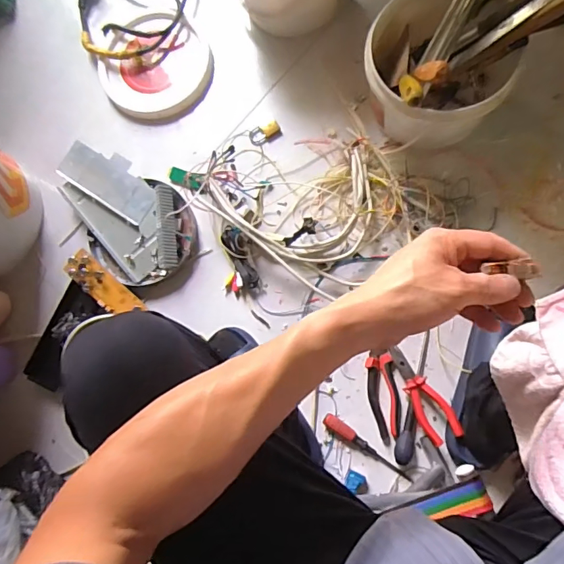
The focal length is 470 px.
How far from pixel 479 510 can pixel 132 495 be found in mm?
400

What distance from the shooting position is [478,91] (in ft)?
2.75

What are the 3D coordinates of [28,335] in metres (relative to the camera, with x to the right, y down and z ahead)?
(-0.500, 0.106, 0.926)

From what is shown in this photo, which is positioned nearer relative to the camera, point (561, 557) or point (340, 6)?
point (561, 557)

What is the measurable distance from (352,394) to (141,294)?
0.43m

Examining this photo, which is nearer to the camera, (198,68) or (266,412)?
(266,412)

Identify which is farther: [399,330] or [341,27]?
[341,27]

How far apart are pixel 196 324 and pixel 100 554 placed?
0.59 m

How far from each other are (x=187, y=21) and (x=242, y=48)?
0.12 meters

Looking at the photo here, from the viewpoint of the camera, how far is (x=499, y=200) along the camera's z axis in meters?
0.80

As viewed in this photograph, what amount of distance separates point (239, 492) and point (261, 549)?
2.26 inches

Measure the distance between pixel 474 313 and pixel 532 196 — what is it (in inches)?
20.11

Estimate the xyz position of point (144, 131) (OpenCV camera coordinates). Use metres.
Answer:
(-0.266, -0.292, 0.912)

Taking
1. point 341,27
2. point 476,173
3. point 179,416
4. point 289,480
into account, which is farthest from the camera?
point 341,27

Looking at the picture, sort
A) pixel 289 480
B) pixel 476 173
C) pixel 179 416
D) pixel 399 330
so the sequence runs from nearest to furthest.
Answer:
pixel 179 416
pixel 399 330
pixel 289 480
pixel 476 173

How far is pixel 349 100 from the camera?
0.88m

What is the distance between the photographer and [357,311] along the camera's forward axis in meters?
0.34

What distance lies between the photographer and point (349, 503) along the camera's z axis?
475mm

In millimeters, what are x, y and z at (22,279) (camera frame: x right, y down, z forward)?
(-503, -6, 911)

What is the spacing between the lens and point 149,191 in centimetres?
86.7

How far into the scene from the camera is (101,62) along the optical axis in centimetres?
94.1

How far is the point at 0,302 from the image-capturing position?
850 millimetres

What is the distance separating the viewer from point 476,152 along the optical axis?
834 millimetres
